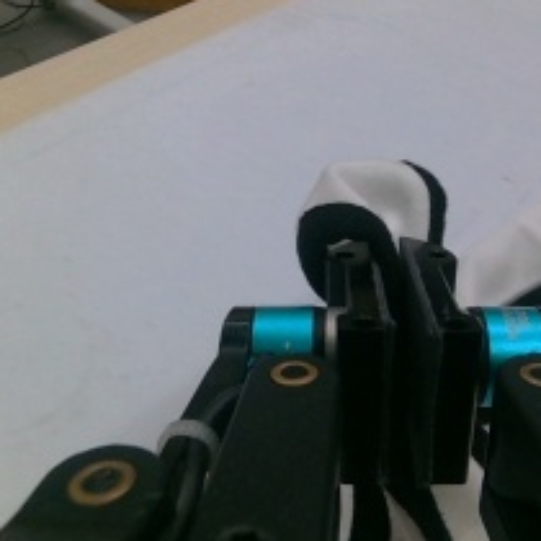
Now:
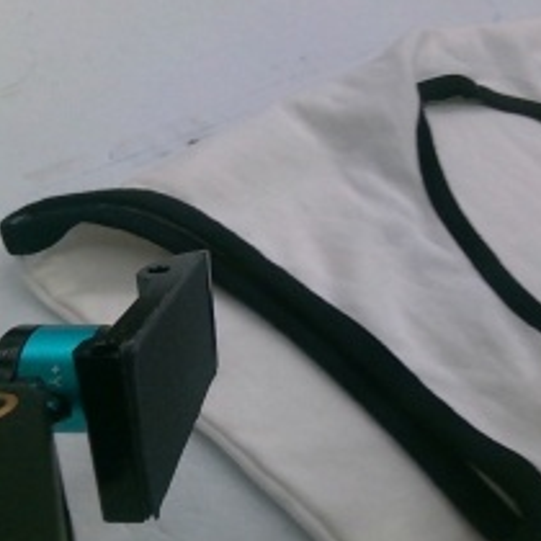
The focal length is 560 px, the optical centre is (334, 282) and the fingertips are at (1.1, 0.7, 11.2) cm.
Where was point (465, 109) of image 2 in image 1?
out of view
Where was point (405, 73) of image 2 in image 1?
[525, 278]
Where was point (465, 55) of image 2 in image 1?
out of view
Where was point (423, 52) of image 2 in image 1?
[535, 247]
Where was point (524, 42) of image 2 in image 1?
out of view
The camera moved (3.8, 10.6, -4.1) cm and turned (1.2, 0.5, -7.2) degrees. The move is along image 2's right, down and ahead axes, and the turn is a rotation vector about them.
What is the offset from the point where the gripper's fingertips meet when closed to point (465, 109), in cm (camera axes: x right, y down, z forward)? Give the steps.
In image 1: out of view, so can't triangulate
Depth ~ 25.9 cm
Right of the camera = (x - centre x) * depth / focal length = (465 - 334) * 25.9 / 560 = 6.1 cm
Down from the camera = (y - centre y) * depth / focal length = (109 - 282) * 25.9 / 560 = -8.0 cm
Offset = (right, down, depth) - fingertips = (6.1, -8.0, 25.9) - (1.1, 0.7, 11.2) = (5.0, -8.7, 14.7) cm
If I closed now, would that point be between the fingertips? no
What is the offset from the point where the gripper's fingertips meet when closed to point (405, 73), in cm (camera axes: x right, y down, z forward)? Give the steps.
In image 1: (525, 278)
Lens distortion: small
Without the rotation = (525, 278) rotated by (-1.2, -0.5, 7.2) degrees = (518, 313)
Parallax in y = 313 - 73 = 240 px
Pixels from centre = 313 - 282 = 31 px
Depth = (focal length * move down - pixels from centre * move ahead) / parallax = (560 * 10.6 - 31 * (-4.1)) / 240 = (5936 - (-127.1)) / 240 = 6063.1 / 240 = 25.3 cm
Right of the camera = (x - centre x) * depth / focal length = (405 - 334) * 25.3 / 560 = 3.2 cm
Down from the camera = (y - centre y) * depth / focal length = (73 - 282) * 25.3 / 560 = -9.4 cm
Offset = (right, down, depth) - fingertips = (3.2, -9.4, 25.3) - (1.1, 0.7, 11.2) = (2.1, -10.1, 14.1) cm
If I closed now, would that point be between the fingertips? no
